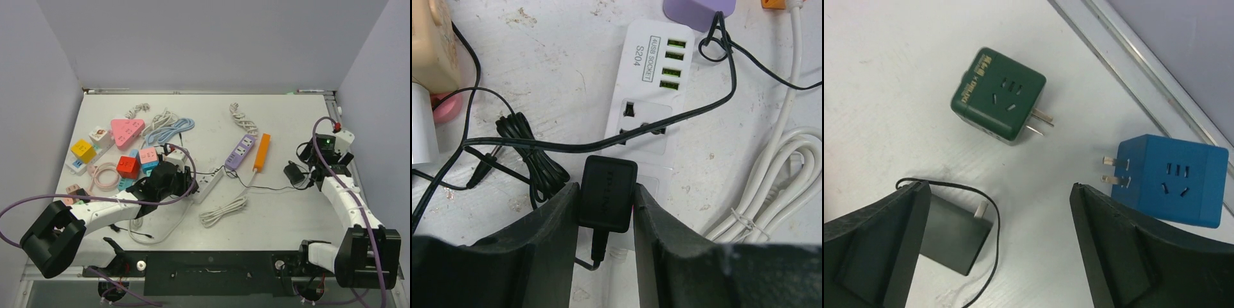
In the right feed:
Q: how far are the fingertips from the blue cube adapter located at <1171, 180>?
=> 12.9 centimeters
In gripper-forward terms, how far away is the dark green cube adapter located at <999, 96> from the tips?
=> 8.3 centimeters
